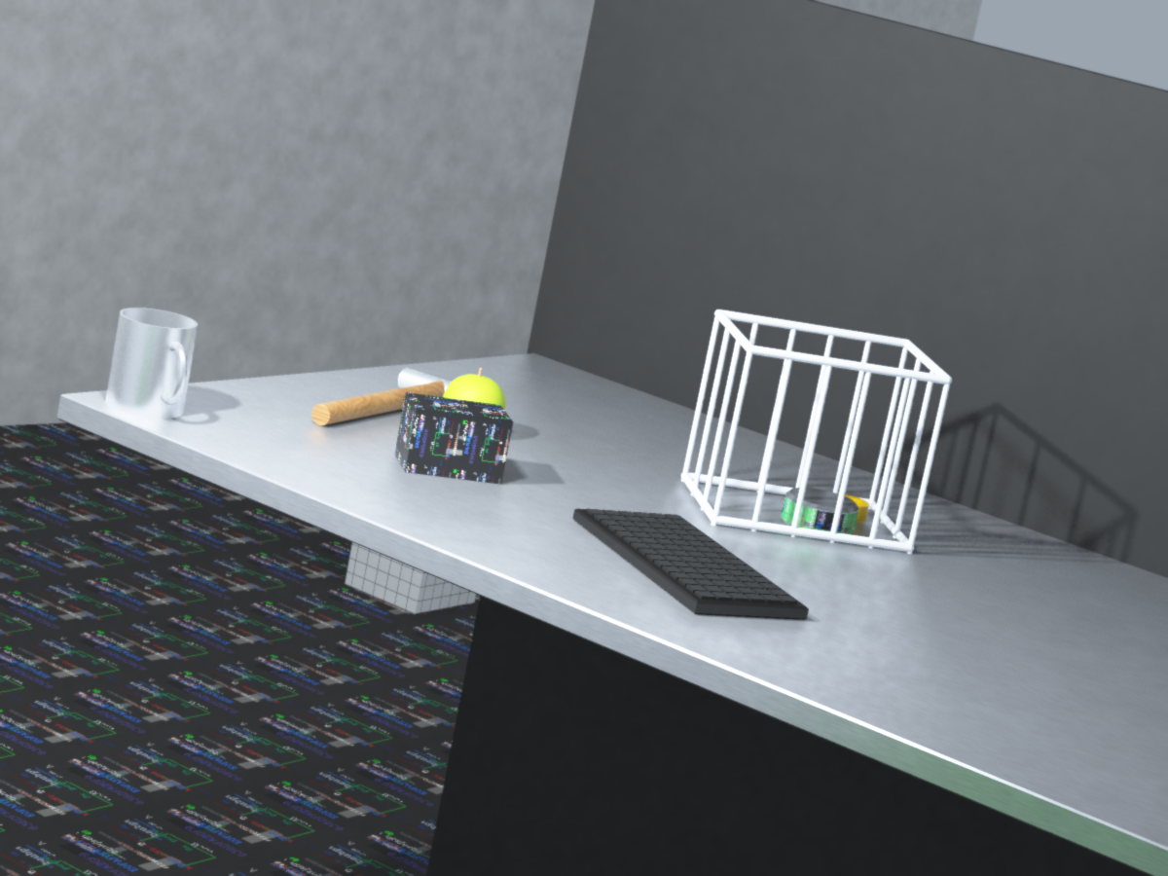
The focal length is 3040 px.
Jaw opening for the box (metres)?

0.09 meters

Work out how long the box is. Answer in metres.

0.12 meters

